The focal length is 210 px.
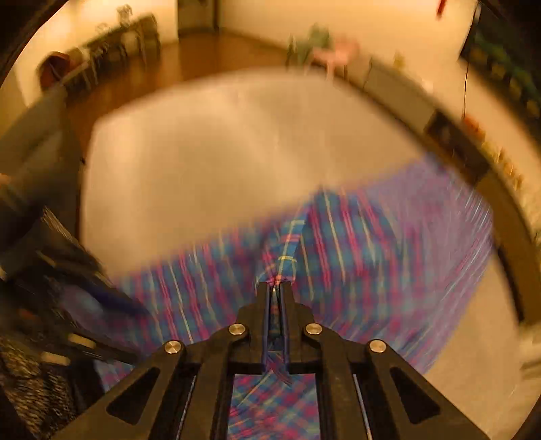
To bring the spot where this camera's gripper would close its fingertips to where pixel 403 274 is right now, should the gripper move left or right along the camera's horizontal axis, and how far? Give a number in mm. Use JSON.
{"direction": "right", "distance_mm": 152}

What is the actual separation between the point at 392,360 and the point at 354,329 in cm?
14.0

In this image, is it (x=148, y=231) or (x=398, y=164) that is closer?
(x=148, y=231)

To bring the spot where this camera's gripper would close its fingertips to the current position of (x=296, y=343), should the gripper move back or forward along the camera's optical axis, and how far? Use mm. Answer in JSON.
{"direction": "back", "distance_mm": 54}

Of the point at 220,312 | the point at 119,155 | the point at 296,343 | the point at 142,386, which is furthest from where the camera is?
the point at 119,155

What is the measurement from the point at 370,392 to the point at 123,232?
10.16 inches

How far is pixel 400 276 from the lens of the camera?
204 millimetres

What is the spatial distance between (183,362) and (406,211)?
0.299m

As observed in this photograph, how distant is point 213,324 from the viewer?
0.166m

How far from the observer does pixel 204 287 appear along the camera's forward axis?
180 mm

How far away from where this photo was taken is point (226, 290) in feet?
0.592

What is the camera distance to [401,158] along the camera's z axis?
312 mm

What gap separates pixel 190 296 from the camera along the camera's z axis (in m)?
0.175

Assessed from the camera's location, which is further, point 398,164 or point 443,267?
point 398,164

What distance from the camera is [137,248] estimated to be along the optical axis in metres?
0.194

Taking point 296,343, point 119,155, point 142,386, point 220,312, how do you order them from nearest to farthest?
point 142,386 → point 296,343 → point 220,312 → point 119,155

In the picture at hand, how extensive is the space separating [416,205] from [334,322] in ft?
0.702

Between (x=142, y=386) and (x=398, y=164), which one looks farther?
(x=398, y=164)

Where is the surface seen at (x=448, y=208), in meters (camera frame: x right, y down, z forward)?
(0.310, -0.042, 0.268)

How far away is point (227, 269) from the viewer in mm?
188

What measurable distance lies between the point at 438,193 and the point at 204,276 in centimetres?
38.9

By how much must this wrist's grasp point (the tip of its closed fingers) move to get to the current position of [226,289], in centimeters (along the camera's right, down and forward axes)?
(-4.1, 1.4, 5.1)

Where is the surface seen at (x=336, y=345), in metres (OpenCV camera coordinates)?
(0.024, 0.042, 0.068)

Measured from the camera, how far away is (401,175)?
28.8 centimetres

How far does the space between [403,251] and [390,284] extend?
1.88 inches

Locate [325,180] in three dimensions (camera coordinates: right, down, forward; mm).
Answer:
(72, -69, 265)

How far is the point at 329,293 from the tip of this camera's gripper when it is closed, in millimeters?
83
